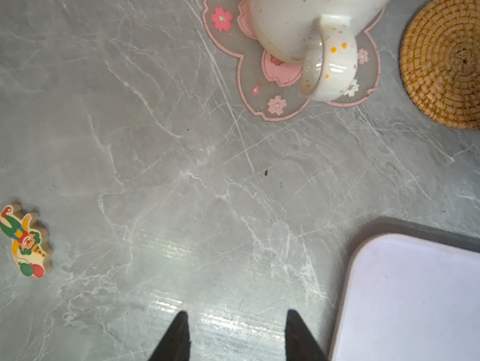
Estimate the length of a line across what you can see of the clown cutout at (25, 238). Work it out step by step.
Real span ≈ 5.6 cm
Edge pixels: (5, 207), (47, 271)
Apparent span = √((47 - 5)² + (271 - 207)²) = 77 px
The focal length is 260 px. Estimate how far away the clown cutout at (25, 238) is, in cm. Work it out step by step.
Depth = focal length · real span / apparent span = 260 · 5.6 / 77 = 18.9 cm
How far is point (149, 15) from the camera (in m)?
0.215
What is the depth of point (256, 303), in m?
0.217
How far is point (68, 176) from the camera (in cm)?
21.3
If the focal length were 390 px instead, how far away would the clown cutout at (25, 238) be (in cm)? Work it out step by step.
Depth = focal length · real span / apparent span = 390 · 5.6 / 77 = 28.4 cm
